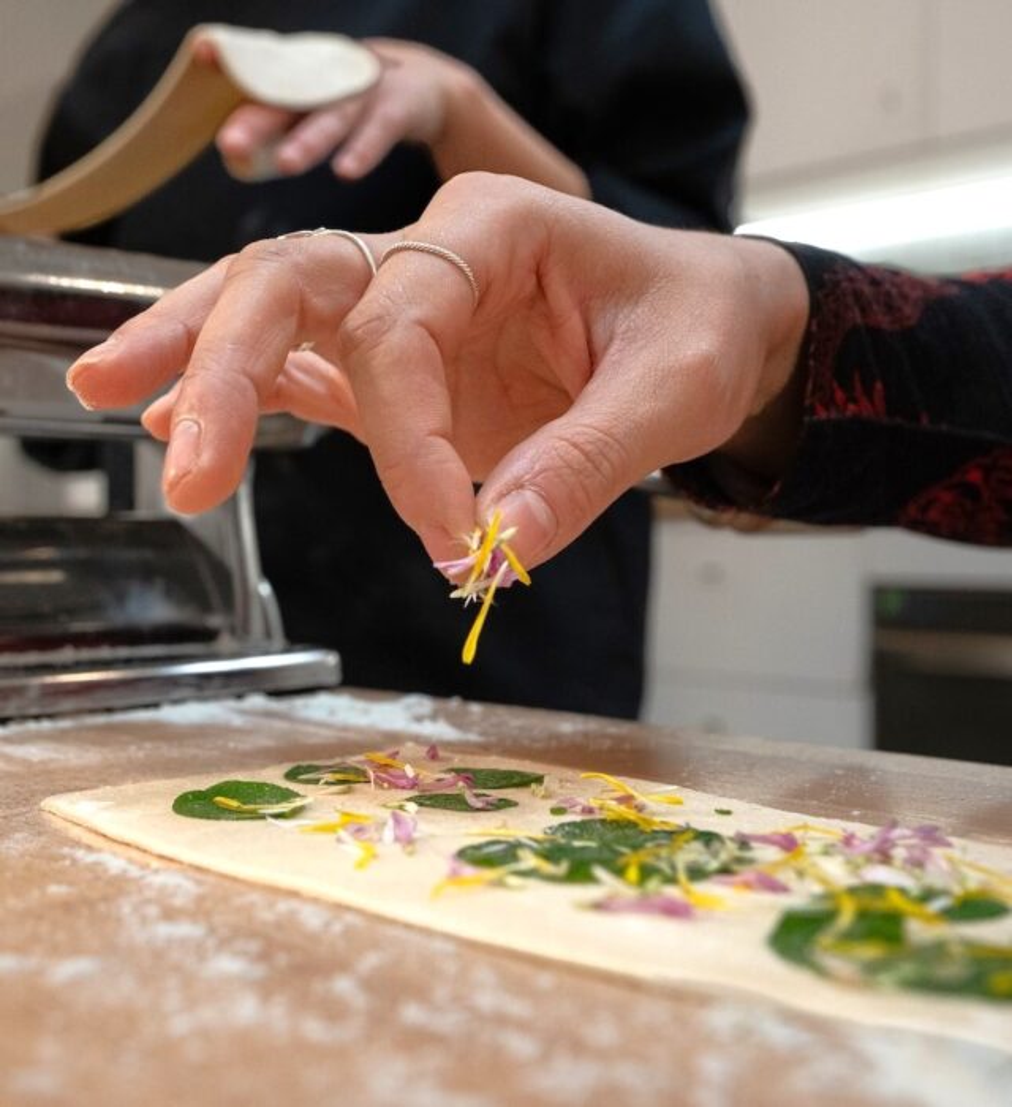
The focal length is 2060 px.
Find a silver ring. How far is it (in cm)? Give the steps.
Location: (437, 253)
Endpoints: (394, 242), (476, 279)
Size in pixels = √((476 − 394)² + (279 − 242)²) = 90 px
Actual size ≈ 2.0 cm
Depth = focal length × actual size ÷ size in pixels = 2060 × 2.0 ÷ 90 = 45.8 cm
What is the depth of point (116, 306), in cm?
57.1
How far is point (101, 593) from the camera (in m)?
0.622
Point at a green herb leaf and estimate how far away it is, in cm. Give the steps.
Location: (606, 851)
Endpoints: (457, 851), (732, 851)
Size in pixels = 732 − 457 = 275 px
Actual size ≈ 5.2 cm
Depth = focal length × actual size ÷ size in pixels = 2060 × 5.2 ÷ 275 = 39.0 cm
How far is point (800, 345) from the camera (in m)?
0.513
